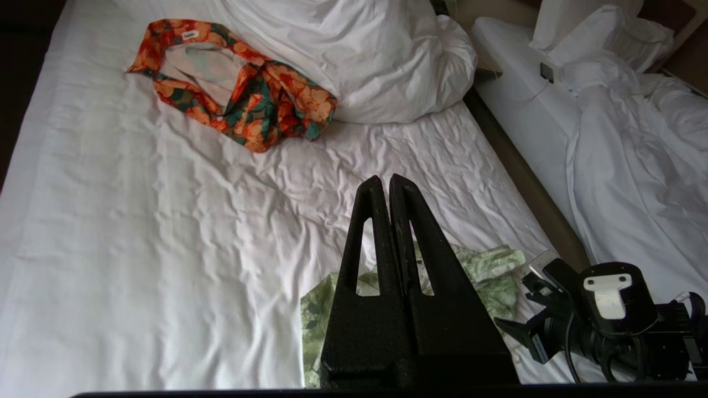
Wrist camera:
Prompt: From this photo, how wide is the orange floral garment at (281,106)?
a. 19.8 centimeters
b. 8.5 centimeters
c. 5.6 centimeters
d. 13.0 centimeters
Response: a.

